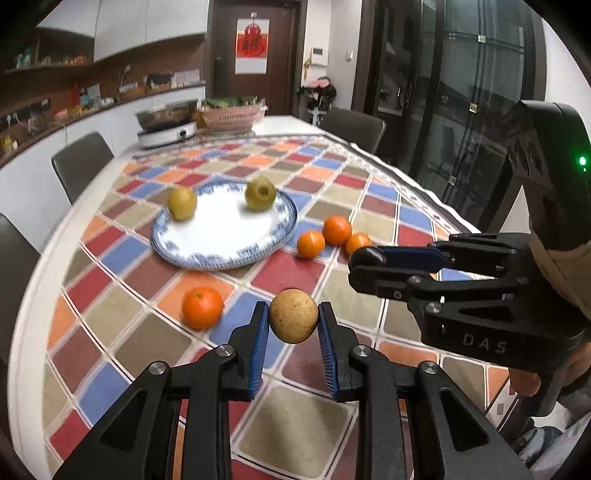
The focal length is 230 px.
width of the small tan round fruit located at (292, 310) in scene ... 2.4 centimeters
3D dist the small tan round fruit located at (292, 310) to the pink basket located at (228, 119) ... 78.2 centimeters
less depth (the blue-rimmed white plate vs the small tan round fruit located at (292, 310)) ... the small tan round fruit
